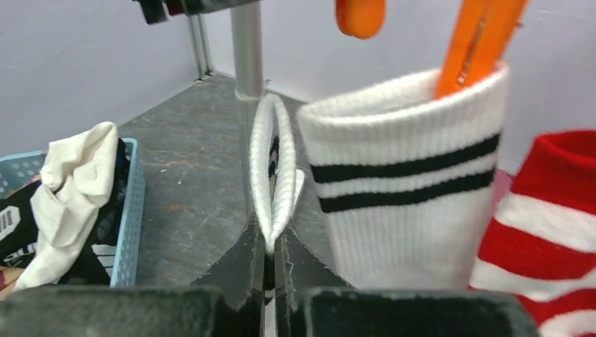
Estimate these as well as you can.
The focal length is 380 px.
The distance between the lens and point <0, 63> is 60.0 cm.
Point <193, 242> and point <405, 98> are 44.5 cm apart.
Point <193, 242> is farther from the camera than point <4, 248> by 10.6 cm.
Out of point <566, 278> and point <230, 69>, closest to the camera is point <566, 278>.
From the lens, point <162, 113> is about 77.7 cm away.
